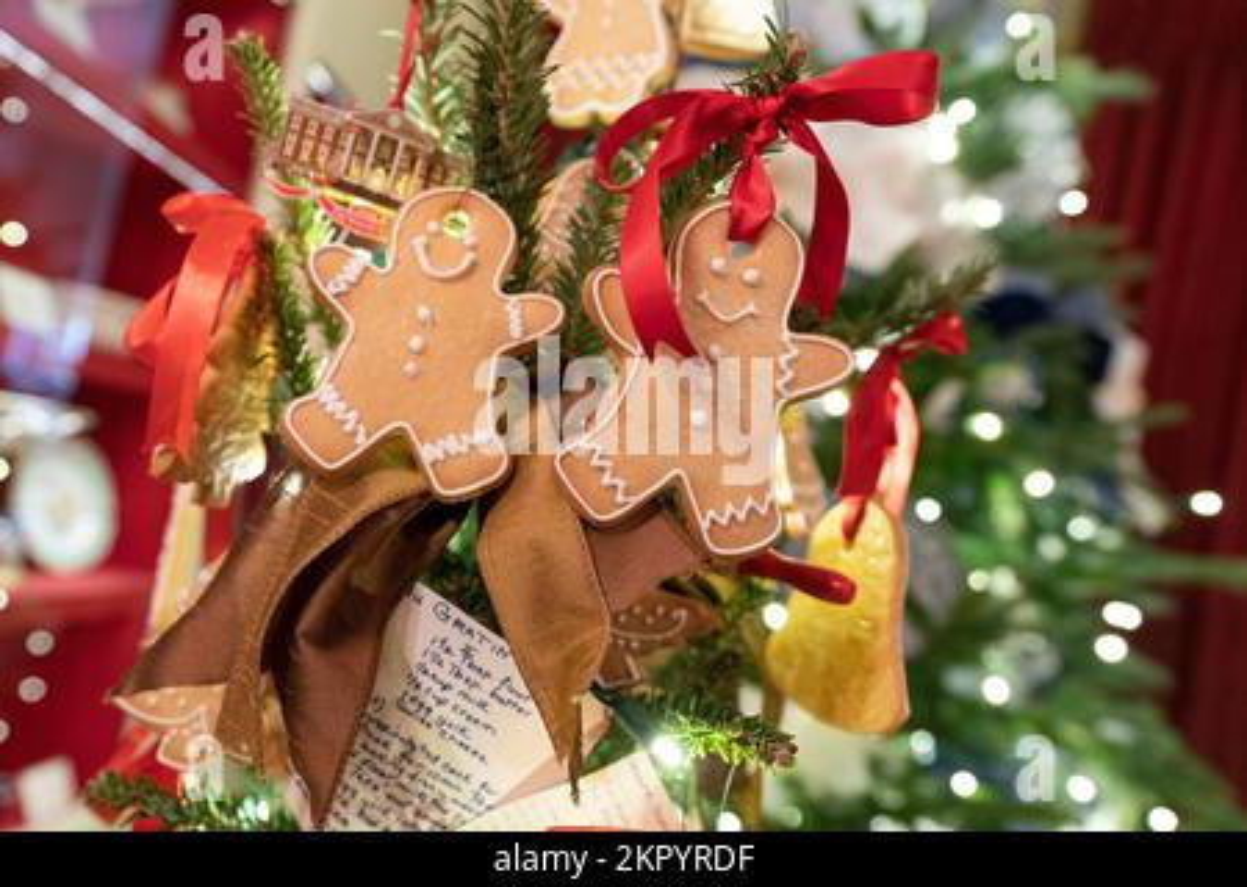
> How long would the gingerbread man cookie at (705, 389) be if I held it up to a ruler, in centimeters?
~10.6 centimeters
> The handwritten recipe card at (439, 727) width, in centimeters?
~7.5 centimeters
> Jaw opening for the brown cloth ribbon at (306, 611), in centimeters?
~5.8 centimeters
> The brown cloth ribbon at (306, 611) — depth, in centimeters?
~57.8 centimeters
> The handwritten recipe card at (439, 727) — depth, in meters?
~0.609 meters
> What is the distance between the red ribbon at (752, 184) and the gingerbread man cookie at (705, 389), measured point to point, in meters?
~0.067 meters
